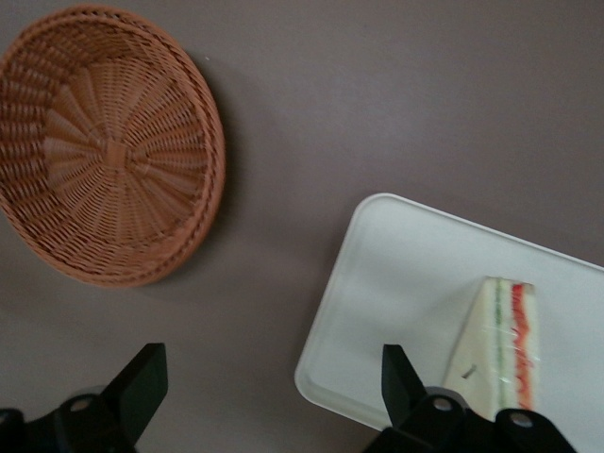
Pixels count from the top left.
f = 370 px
Query: Give the lateral move that would center the gripper on the reddish-brown wicker bowl near (104, 146). Use millimetres. Use signs: + is right.
Result: -223
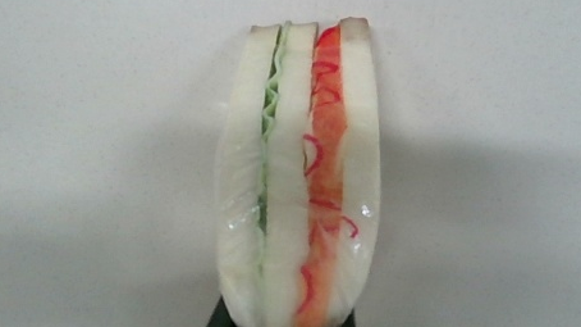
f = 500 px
Query: Give the lateral move that would center the gripper on the tray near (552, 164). Use millimetres. Use signs: + is right.
Result: 109
